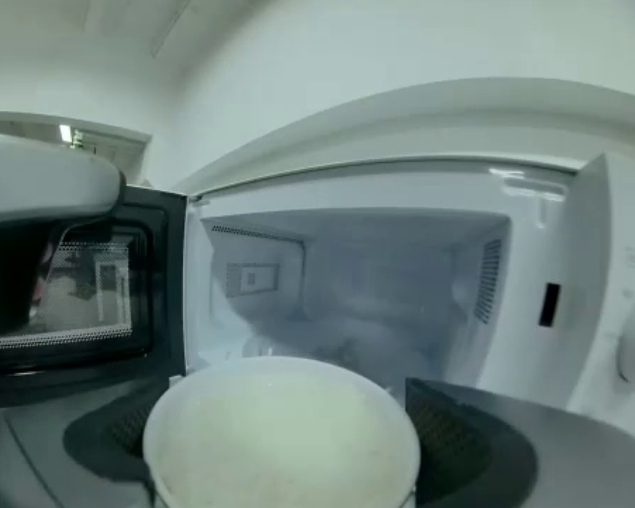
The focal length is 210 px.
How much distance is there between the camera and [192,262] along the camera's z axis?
8.75 inches

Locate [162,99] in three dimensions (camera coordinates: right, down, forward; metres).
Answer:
(-1.501, -1.672, 1.624)

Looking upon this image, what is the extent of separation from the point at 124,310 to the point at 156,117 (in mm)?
2454

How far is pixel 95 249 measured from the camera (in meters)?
0.14

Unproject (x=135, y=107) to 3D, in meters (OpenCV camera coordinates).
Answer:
(-1.684, -1.525, 1.448)

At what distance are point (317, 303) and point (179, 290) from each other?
28.4cm

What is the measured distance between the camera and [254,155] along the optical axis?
1.03 metres

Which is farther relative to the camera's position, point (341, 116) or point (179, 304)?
point (341, 116)

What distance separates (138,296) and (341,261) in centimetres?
34.7

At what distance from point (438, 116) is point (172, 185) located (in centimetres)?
183.3

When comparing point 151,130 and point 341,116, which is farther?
point 151,130

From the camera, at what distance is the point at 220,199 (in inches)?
7.86

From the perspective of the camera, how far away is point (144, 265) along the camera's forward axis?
0.18 meters

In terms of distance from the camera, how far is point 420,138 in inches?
24.83

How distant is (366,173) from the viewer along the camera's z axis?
5.05 inches

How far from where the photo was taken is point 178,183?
1.45 metres

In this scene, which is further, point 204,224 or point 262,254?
point 262,254

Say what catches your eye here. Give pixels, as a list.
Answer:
- open microwave (354, 275)
